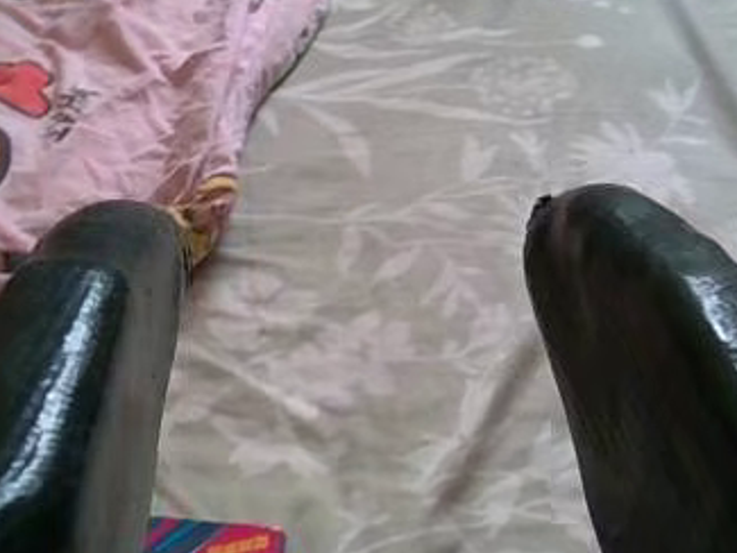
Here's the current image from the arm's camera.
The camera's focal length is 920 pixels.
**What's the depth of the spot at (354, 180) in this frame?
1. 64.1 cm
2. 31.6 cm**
1.

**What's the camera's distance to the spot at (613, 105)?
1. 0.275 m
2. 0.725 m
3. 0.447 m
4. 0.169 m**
2.

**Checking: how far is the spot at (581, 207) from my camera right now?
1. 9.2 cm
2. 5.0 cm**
1.

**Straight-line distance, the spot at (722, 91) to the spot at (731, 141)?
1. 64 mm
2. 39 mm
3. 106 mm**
1.

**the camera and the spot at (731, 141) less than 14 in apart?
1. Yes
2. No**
2.

